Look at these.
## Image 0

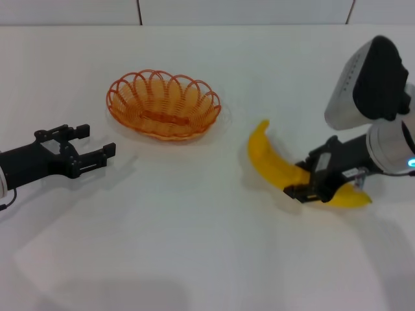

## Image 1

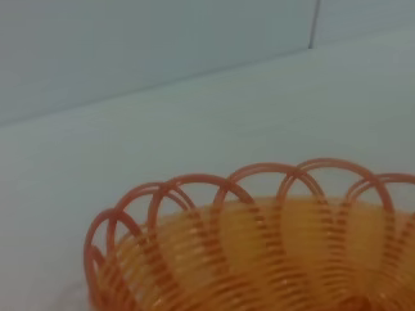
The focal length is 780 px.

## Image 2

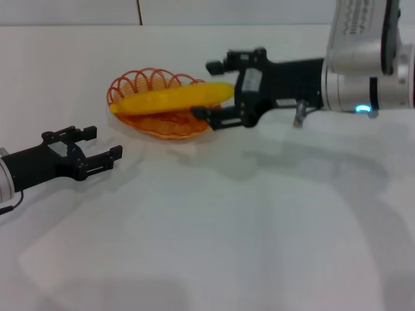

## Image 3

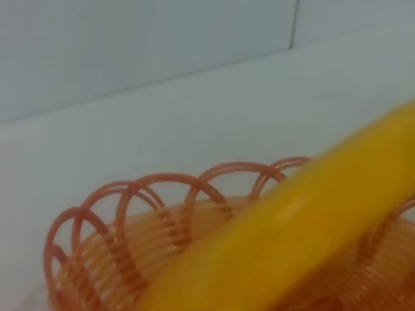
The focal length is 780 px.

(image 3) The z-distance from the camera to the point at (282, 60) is 64.6 cm.
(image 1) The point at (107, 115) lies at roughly 50.1 cm from the camera.
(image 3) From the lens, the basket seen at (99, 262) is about 29.2 cm away.
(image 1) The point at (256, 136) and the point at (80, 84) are 11.7 cm apart.
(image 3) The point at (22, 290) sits 32.0 cm from the camera.
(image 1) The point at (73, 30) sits 47.5 cm from the camera.
